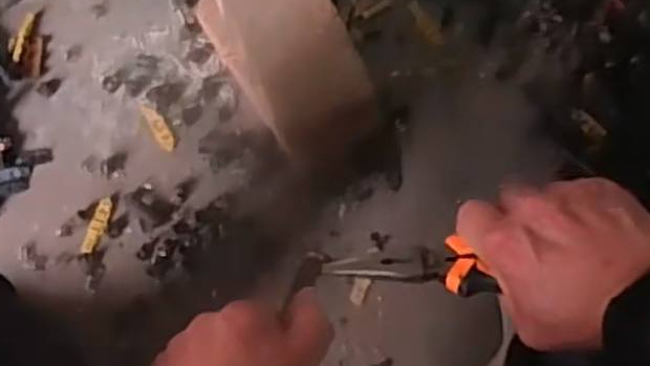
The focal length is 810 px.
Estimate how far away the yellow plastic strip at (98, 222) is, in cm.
87.0
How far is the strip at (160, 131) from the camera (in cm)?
89.7
